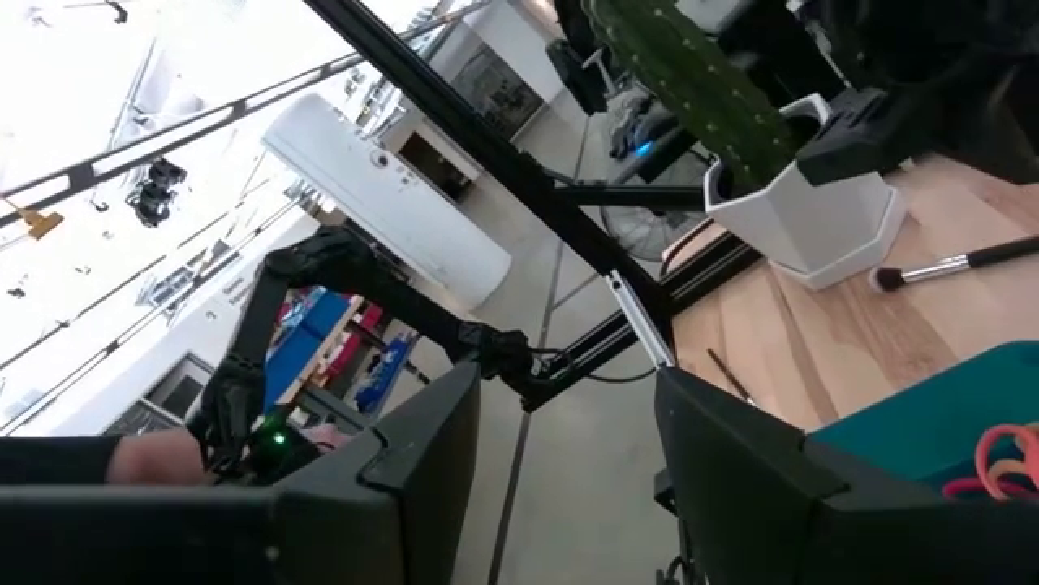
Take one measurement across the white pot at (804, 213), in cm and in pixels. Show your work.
Physical size ≈ 16.8 cm
Edges: (710, 215), (896, 236)
Size in pixels = √((896 - 710)² + (236 - 215)²) = 187 px
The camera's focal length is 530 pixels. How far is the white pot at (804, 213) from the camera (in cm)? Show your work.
Depth = focal length × physical size / size in pixels = 530 × 16.8 / 187 = 47.6 cm
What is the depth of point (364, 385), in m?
3.96
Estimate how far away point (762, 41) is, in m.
0.95
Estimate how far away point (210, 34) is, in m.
3.52
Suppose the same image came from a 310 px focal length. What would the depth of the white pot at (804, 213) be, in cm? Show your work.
Depth = focal length × physical size / size in pixels = 310 × 16.8 / 187 = 27.9 cm
